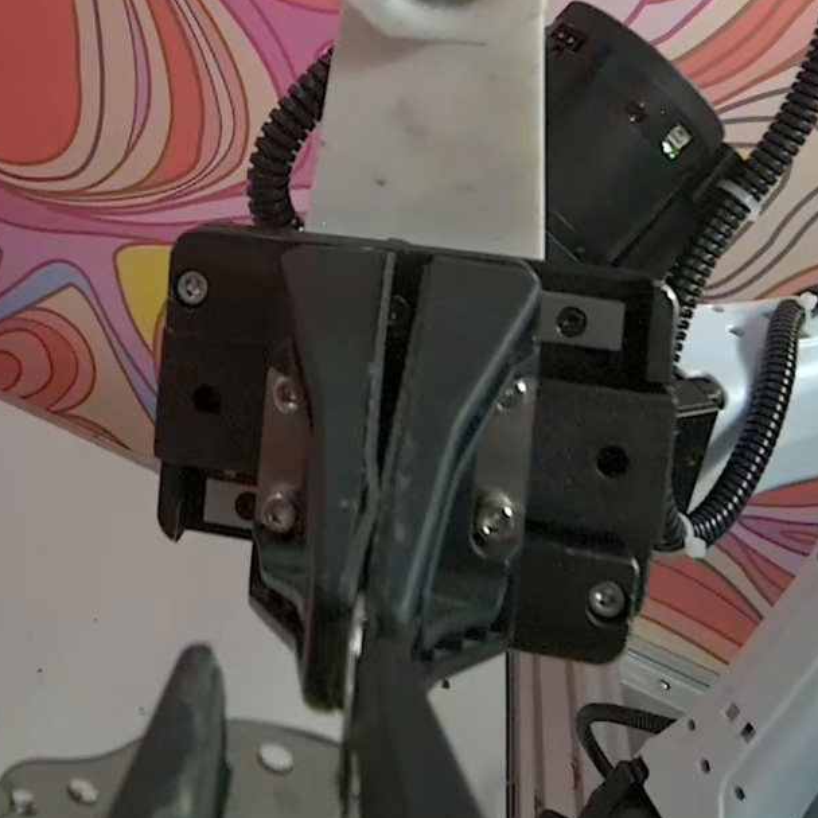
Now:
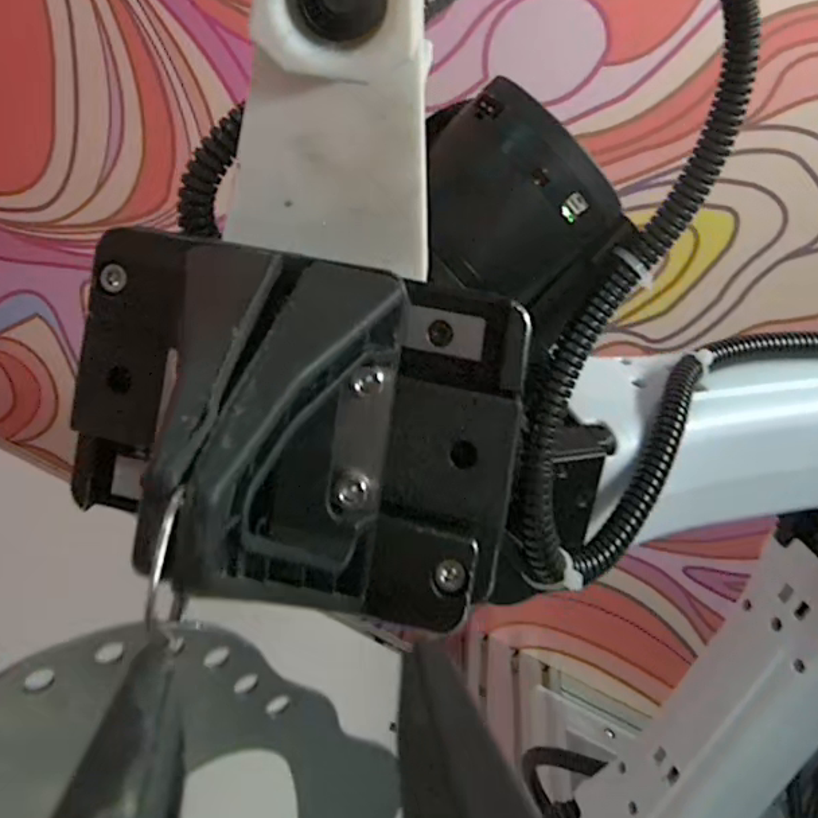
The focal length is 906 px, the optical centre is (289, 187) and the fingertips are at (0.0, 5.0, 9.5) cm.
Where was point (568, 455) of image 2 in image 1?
[679, 412]
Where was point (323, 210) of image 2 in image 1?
[423, 188]
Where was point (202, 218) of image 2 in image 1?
[277, 203]
